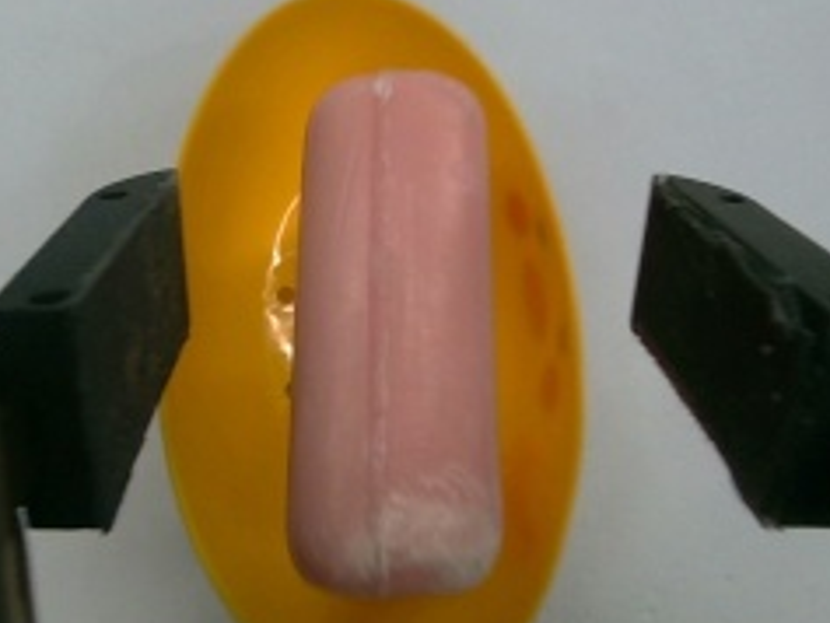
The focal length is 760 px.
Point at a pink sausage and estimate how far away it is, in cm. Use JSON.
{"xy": [393, 481], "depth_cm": 9.7}
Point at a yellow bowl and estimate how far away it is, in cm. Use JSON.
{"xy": [341, 33], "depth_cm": 15.5}
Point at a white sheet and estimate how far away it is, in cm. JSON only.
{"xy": [779, 12], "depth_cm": 22.0}
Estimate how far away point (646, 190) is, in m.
0.200
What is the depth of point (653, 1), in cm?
21.9
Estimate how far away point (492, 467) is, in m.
0.102
